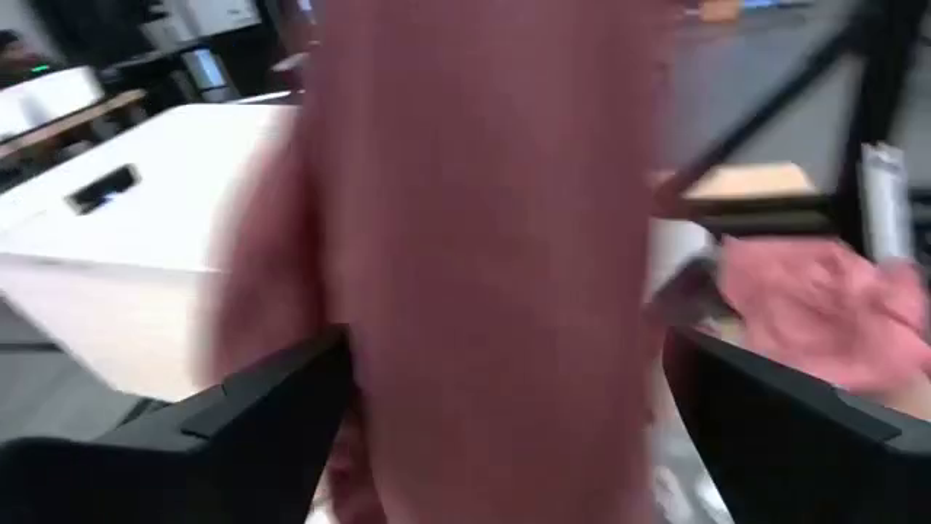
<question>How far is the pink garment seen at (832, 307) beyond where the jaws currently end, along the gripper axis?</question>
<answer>Approximately 11.1in.</answer>
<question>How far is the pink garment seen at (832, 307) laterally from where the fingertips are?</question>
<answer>12.3in to the right.</answer>
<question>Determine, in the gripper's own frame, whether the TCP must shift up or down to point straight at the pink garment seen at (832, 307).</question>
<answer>Down.</answer>
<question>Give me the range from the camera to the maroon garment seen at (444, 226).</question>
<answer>Approximately 3.3in.</answer>
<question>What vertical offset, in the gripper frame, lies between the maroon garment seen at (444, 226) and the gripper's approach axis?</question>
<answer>1.3in up.</answer>
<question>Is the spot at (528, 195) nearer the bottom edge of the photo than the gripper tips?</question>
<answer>No.</answer>
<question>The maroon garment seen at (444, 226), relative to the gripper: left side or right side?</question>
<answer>Left.</answer>
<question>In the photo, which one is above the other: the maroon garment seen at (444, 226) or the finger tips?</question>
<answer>The maroon garment seen at (444, 226).</answer>
